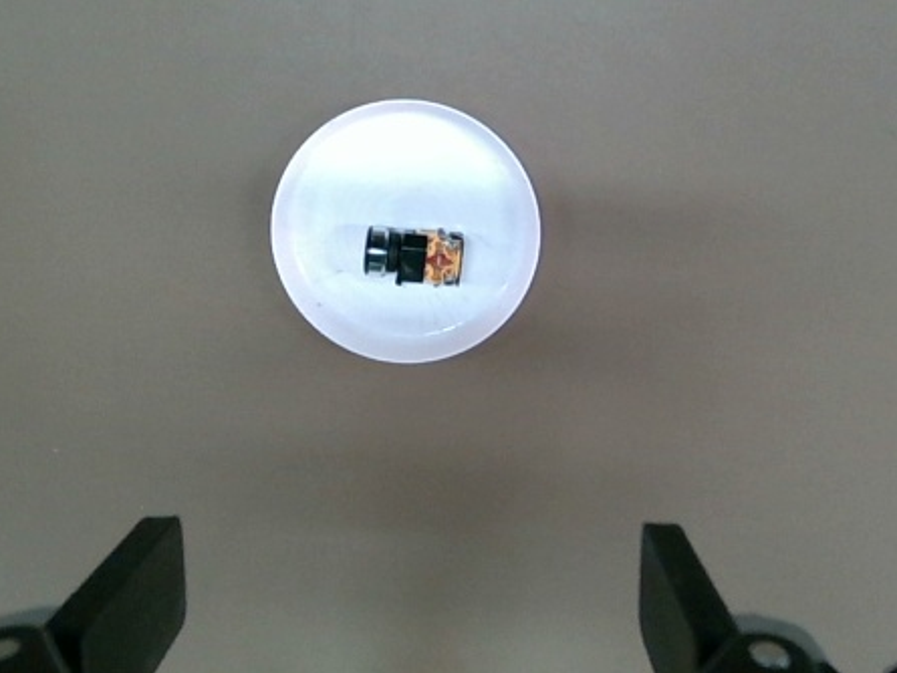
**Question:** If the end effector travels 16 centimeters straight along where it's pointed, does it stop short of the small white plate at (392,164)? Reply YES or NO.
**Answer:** YES.

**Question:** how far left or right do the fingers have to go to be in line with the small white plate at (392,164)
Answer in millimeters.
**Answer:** left: 40

